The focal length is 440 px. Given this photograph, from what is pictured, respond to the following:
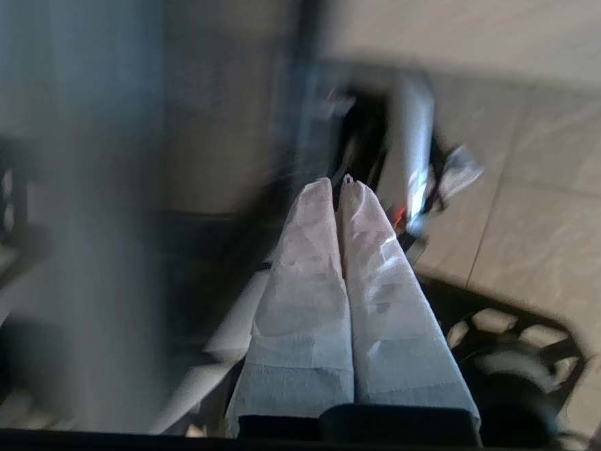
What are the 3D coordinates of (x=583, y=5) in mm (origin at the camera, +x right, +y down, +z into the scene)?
(187, -145, 286)

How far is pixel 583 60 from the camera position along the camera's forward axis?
0.301m

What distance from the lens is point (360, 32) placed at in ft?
1.059

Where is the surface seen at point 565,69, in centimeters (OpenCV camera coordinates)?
(18.7, -11.0, 30.7)

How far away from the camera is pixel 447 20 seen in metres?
0.307

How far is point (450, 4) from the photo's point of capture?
0.302m

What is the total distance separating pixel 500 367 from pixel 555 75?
31.9 cm

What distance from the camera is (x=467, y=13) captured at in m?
0.302

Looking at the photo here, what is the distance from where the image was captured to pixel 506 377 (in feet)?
1.555

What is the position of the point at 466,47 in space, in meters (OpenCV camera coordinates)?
(0.119, -0.128, 0.313)

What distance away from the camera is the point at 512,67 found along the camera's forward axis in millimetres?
313

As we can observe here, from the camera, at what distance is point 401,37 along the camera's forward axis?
319 millimetres

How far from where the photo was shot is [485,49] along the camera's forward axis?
31.1 centimetres
